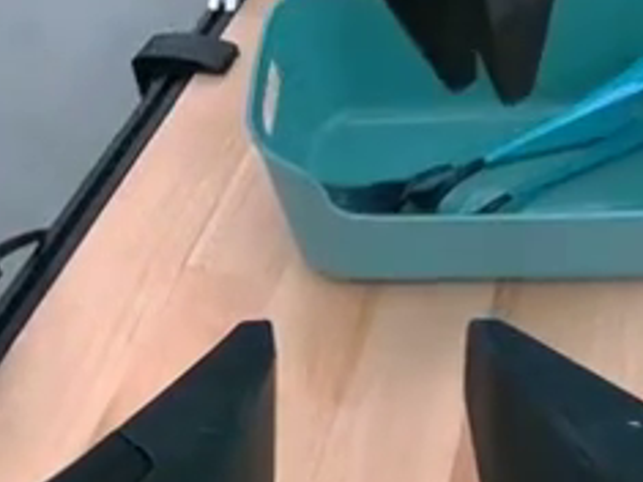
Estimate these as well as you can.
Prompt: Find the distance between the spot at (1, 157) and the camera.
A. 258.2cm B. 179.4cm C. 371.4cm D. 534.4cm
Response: B

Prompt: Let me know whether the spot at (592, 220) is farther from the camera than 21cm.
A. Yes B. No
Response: A

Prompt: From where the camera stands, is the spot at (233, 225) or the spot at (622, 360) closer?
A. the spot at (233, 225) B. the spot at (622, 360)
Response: B

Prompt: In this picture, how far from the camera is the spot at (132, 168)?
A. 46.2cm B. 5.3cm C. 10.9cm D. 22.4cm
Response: A

